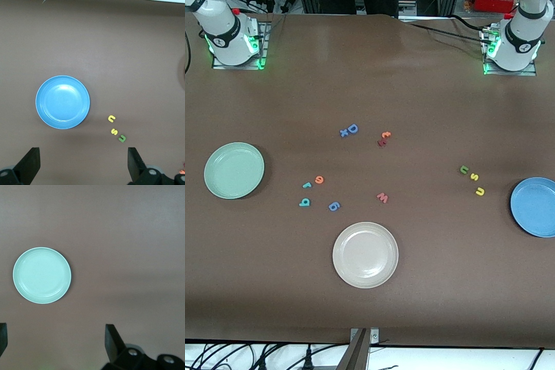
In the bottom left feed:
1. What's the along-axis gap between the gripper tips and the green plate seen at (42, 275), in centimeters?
42.8 centimeters
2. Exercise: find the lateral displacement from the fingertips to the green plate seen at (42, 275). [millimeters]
left 78 millimeters
